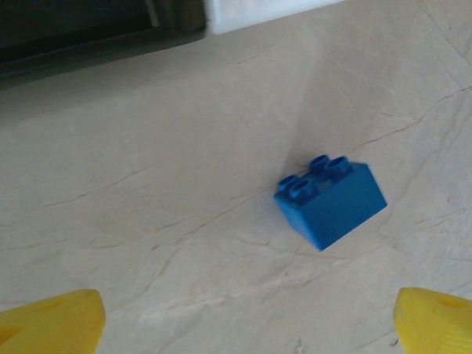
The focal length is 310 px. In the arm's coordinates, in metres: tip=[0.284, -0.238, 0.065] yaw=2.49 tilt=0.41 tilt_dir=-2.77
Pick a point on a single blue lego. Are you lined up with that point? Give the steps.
Single blue lego: at (330, 201)
Spot straight below the gripper: (225, 257)
Offset right in the image ~ 0.034 m
Offset up in the image ~ 0.028 m
Image right, in the arm's axes = (cos(yaw), sin(yaw)) = (cos(2.49), sin(2.49)) = (-0.795, 0.606)
Image up, in the arm's axes = (-sin(yaw), cos(yaw)) = (-0.606, -0.795)
Move = offset right * image right + offset up * image up = 0.034 * (-0.795, 0.606) + 0.028 * (-0.606, -0.795) = (-0.044, -0.002) m
Target = tip + move = (0.284, -0.238) + (-0.044, -0.002) = (0.240, -0.240) m
Distance to move = sqrt((-0.044)**2 + (-0.002)**2) = 0.044 m
Lined up (within 0.02 m)? 0.044 >= 0.02, so no
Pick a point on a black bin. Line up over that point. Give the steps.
Black bin: at (77, 40)
Spot straight below the gripper: (225, 257)
Offset right in the image ~ -0.045 m
Offset up in the image ~ 0.077 m
Image right, in the arm's axes = (cos(yaw), sin(yaw)) = (cos(2.49), sin(2.49)) = (-0.795, 0.606)
Image up, in the arm's axes = (-sin(yaw), cos(yaw)) = (-0.606, -0.795)
Move = offset right * image right + offset up * image up = -0.045 * (-0.795, 0.606) + 0.077 * (-0.606, -0.795) = (-0.011, -0.088) m
Target = tip + move = (0.284, -0.238) + (-0.011, -0.088) = (0.273, -0.326) m
Distance to move = sqrt((-0.011)**2 + (-0.088)**2) = 0.089 m
Lined up before the move (within 0.02 m)? 0.089 >= 0.02, so no
